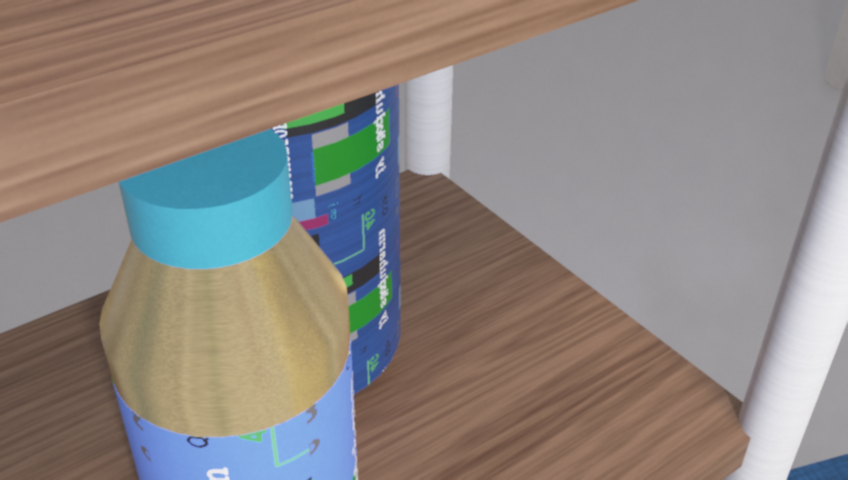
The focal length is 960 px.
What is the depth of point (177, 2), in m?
0.109
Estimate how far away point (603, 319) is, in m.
0.307
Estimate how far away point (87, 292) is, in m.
1.861
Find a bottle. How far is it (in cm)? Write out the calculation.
Location: (229, 325)
Opposite edges: (101, 315), (347, 302)
Size in pixels = √((347 − 101)² + (315 − 302)²) = 246 px
Physical size ≈ 4.7 cm
Depth = focal length × physical size / size in pixels = 960 × 4.7 / 246 = 18.3 cm
